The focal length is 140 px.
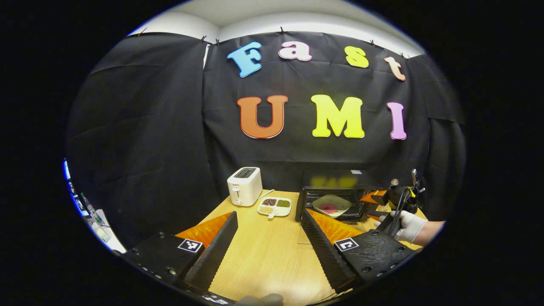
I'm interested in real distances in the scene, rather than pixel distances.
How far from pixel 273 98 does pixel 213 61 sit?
0.552 m

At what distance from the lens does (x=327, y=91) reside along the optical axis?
0.642m

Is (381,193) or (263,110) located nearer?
(381,193)

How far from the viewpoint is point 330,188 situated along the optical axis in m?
0.409

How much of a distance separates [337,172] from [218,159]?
701mm

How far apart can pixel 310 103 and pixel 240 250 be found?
2.728 feet

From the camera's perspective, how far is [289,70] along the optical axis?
655 millimetres

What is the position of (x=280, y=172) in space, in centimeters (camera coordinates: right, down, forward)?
(5.6, 11.0, 78.4)

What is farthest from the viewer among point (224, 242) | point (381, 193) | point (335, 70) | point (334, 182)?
point (335, 70)

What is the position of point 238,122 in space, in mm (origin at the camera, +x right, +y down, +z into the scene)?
(-193, -224, 771)

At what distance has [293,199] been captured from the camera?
2.095 ft

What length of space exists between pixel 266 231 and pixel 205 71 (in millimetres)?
1072

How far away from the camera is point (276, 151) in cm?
76.8

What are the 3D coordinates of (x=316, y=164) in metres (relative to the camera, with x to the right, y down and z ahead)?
(0.259, 0.054, 0.730)

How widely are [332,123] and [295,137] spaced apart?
0.738 feet

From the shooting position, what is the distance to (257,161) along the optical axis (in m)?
0.801

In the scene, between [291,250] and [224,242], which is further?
[291,250]

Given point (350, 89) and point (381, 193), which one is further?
point (350, 89)

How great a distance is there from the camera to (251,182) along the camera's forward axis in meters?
0.572

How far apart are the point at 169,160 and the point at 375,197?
2.975 feet

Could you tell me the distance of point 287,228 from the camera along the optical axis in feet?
1.458

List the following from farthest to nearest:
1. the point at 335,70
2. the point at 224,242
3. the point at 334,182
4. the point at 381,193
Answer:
the point at 335,70, the point at 334,182, the point at 381,193, the point at 224,242

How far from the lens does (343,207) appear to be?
45.2 centimetres
